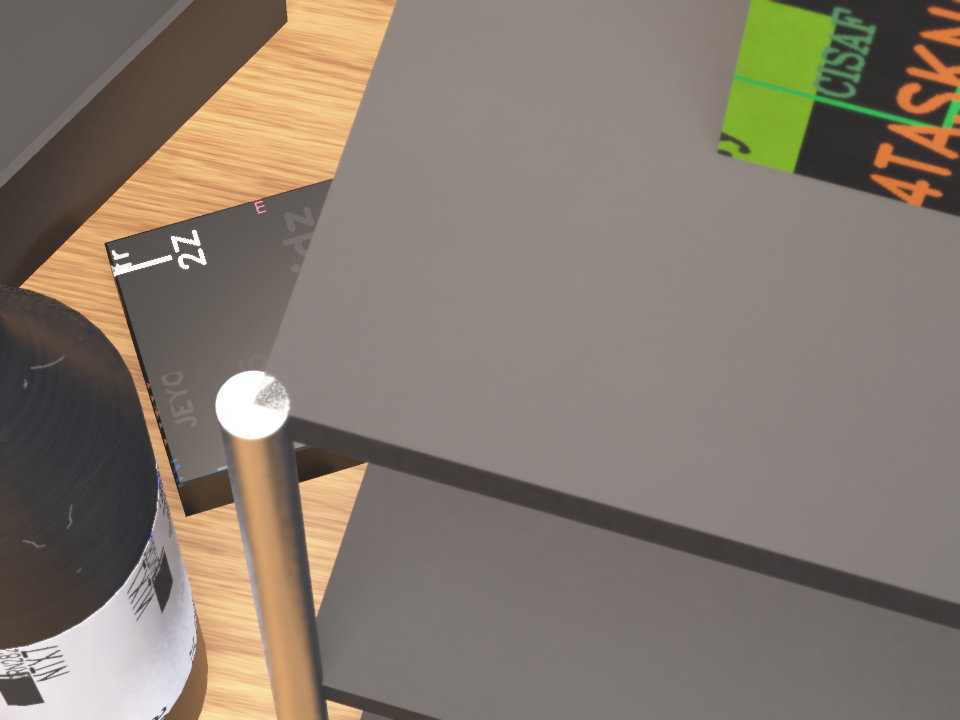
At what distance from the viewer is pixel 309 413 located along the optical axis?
0.414 meters

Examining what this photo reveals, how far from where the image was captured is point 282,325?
0.420m

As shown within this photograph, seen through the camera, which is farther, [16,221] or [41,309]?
[16,221]

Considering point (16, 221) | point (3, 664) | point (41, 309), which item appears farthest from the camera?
point (16, 221)

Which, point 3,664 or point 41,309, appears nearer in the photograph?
point 41,309

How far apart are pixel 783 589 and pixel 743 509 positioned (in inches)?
6.50

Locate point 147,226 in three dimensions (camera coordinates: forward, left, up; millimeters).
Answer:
(791, 104, 42)

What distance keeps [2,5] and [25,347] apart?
1.056 ft

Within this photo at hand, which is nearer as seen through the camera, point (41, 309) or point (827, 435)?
point (827, 435)

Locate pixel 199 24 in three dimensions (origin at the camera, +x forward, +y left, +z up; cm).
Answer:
(76.8, 8.5, 10.2)

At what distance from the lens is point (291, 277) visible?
755mm

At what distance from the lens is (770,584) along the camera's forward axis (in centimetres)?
57.0

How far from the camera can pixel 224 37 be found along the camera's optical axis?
0.789 metres

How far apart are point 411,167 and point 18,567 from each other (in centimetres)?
16.1

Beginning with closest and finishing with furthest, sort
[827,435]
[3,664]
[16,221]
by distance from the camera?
1. [827,435]
2. [3,664]
3. [16,221]

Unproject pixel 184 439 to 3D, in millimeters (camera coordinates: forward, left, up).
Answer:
(734, 85, -23)

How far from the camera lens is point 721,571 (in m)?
0.571

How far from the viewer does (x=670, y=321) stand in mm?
422

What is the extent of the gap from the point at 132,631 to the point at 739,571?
0.493 ft

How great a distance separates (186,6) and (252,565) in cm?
31.6

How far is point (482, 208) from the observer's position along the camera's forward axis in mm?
430

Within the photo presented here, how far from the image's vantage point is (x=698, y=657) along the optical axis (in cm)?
56.3

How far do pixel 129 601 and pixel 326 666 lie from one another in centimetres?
6.2
